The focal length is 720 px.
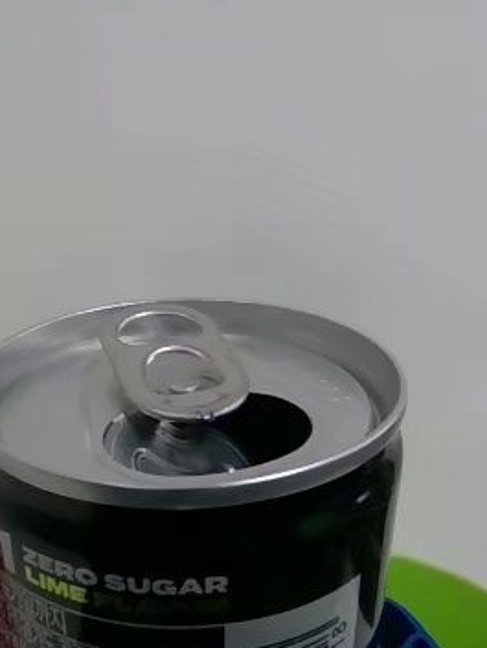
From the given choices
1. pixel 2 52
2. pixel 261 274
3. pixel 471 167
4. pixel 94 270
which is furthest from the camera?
pixel 471 167

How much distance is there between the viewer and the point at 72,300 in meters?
0.378

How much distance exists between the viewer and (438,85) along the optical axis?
490 mm

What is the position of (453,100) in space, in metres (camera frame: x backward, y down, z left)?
(-0.500, -0.149, -0.139)

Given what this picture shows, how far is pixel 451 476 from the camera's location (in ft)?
1.911

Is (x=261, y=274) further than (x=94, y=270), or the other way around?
(x=261, y=274)

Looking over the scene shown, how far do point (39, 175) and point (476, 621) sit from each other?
0.400m

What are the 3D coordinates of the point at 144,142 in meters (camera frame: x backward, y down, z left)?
(-0.384, -0.096, 0.053)

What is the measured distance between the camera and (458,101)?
50.3 cm

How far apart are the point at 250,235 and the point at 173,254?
0.052 meters

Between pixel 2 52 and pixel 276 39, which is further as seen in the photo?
pixel 276 39

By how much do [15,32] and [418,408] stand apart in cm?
37.1

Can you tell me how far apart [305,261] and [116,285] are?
5.03 inches

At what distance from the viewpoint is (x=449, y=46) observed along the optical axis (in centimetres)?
48.6

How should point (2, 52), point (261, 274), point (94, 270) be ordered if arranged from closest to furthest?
point (2, 52), point (94, 270), point (261, 274)

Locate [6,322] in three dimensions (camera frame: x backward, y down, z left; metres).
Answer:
(-0.361, -0.001, 0.121)

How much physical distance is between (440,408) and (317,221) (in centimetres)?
19.3

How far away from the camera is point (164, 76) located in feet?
1.258

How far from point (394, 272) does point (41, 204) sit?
0.248 m

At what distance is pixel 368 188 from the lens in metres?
0.474

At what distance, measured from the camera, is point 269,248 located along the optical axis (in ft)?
1.445

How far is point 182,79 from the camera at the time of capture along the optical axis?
0.390 m

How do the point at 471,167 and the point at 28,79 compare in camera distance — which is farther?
the point at 471,167
